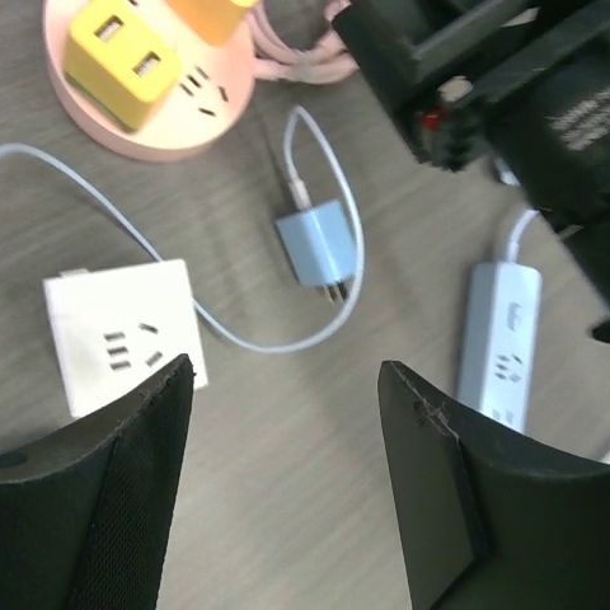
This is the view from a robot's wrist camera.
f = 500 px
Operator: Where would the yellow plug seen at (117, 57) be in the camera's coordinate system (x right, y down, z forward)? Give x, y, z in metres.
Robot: (-0.072, -0.098, 0.194)
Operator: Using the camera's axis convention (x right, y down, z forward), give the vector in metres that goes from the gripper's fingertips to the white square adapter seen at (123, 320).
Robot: (-0.071, -0.013, 0.061)
